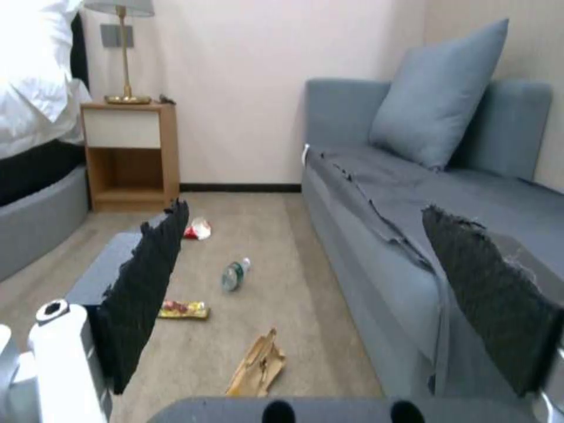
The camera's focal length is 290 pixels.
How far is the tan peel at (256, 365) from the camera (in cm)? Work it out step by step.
Physical size ≈ 8.8 cm
Edges: (244, 358), (275, 378)
Apparent size = √((275 − 244)² + (378 − 358)²) = 37 px
Depth = focal length × physical size ÷ apparent size = 290 × 8.8 ÷ 37 = 69.0 cm
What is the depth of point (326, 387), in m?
0.723
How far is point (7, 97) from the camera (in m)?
1.042
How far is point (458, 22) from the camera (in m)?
1.540
